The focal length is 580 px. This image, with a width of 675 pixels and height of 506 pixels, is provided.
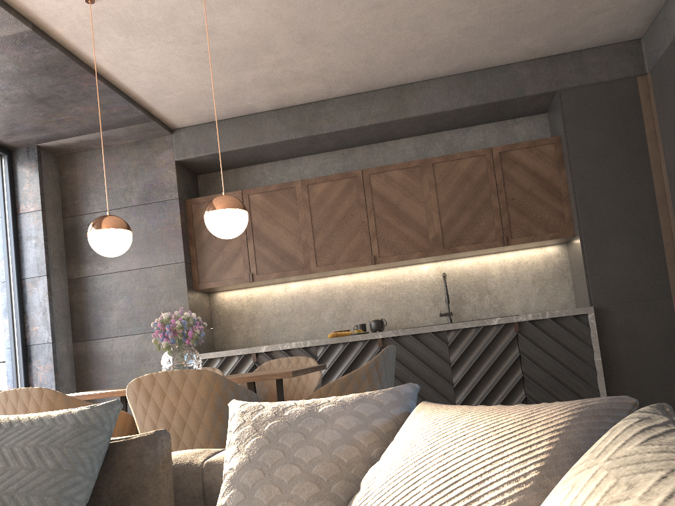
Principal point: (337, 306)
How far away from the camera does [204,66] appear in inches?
171

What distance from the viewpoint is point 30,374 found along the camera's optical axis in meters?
5.16

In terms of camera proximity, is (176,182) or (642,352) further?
(176,182)

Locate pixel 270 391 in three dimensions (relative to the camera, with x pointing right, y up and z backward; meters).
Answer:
(-0.44, -0.56, -3.82)

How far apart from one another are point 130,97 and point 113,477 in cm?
404

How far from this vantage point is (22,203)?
527 cm

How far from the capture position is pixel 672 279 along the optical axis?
178 inches

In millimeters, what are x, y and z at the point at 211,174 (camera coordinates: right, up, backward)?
(-1265, 1324, -5832)

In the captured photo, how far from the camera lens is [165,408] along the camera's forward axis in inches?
90.7

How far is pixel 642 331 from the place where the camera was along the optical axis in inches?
179

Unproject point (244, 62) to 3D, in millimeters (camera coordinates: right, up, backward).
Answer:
(-698, 1822, -4356)

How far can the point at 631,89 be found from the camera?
4.66 m

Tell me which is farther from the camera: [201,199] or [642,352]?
[201,199]

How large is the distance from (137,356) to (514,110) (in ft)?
13.2

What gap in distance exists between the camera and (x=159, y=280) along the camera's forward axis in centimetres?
535

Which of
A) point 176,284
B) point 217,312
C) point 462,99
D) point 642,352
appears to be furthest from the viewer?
point 217,312

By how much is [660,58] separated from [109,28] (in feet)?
12.9

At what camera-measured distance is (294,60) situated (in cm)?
440

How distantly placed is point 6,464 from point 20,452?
0.12 feet

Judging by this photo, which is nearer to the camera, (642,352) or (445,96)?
(642,352)

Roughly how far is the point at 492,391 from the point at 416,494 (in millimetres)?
3810

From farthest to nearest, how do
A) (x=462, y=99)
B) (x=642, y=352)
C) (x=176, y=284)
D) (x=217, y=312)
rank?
(x=217, y=312) → (x=176, y=284) → (x=462, y=99) → (x=642, y=352)

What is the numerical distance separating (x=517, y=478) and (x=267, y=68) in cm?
421
